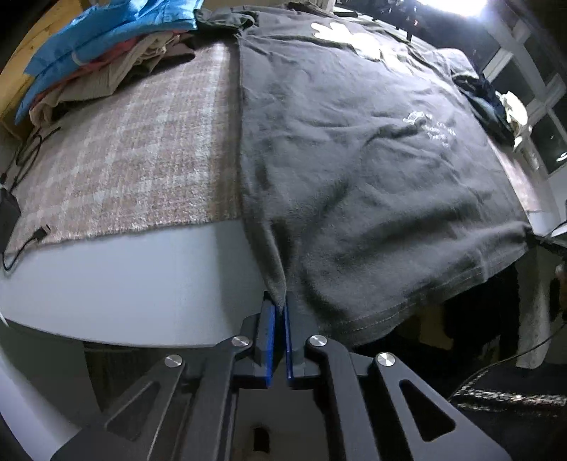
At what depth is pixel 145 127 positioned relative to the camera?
143mm

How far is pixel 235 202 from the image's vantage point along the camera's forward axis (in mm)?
133

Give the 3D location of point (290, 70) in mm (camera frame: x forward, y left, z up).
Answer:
(187, -10, 186)

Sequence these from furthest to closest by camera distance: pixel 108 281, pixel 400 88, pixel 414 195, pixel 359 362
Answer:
pixel 400 88 → pixel 414 195 → pixel 108 281 → pixel 359 362

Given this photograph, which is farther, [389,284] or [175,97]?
[175,97]

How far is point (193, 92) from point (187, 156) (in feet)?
0.277

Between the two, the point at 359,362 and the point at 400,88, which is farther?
the point at 400,88

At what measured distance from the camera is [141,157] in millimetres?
134

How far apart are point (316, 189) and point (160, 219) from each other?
10.1cm

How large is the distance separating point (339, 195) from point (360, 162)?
3.8 centimetres

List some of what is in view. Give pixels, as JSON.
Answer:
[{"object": "black cable", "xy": [25, 241]}, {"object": "bright blue garment", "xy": [96, 43]}]

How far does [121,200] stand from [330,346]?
15.8 centimetres

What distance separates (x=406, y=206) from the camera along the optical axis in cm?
13.8

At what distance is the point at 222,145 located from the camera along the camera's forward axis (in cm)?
14.4

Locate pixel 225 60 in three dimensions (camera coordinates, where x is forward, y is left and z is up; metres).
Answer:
(0.182, 0.064, 0.206)

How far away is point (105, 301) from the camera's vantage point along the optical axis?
0.341 feet

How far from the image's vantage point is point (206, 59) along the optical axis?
0.179 metres

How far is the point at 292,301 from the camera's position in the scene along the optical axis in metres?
0.104
